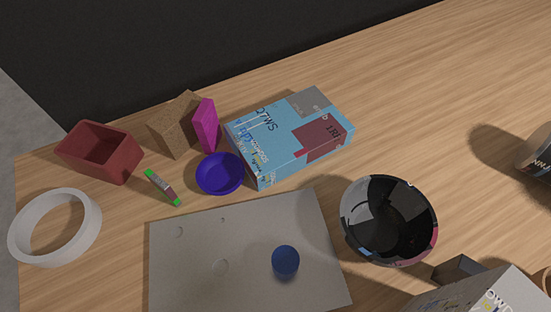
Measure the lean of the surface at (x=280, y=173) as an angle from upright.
0 deg
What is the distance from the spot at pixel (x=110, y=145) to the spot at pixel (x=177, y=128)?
4.8in
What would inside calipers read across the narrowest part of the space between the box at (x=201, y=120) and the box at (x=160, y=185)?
2.8in
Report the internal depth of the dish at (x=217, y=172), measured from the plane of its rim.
0.5in
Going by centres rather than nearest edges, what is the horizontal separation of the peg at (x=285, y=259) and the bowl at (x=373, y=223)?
4.6in
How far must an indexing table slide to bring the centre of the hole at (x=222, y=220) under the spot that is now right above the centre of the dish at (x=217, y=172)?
2.5in
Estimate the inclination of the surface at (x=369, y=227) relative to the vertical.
90 deg
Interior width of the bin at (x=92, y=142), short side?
2.0in
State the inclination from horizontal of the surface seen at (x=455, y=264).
89 deg
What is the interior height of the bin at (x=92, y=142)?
1.7in
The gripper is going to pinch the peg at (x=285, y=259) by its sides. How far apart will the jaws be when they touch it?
1.2in
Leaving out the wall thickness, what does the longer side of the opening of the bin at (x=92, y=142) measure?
2.8in
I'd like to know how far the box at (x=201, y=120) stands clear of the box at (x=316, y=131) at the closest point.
0.4in
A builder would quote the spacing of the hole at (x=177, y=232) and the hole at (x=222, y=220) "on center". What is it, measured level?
2.1in
